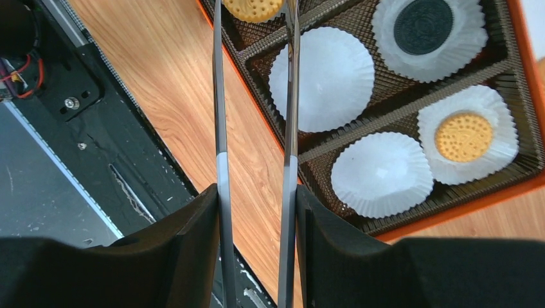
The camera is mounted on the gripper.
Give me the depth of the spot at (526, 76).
21.0 cm

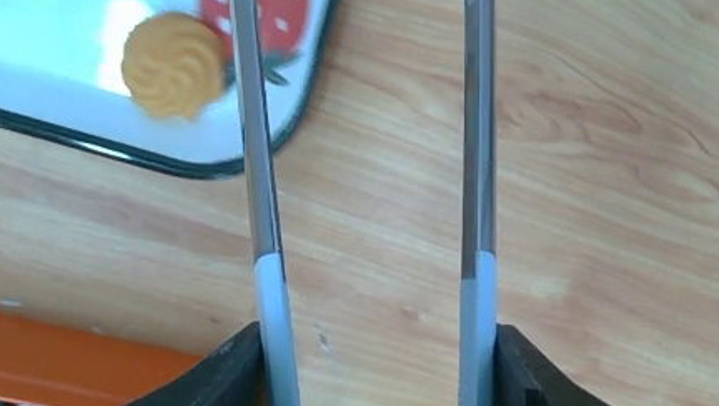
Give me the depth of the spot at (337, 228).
31.8 cm

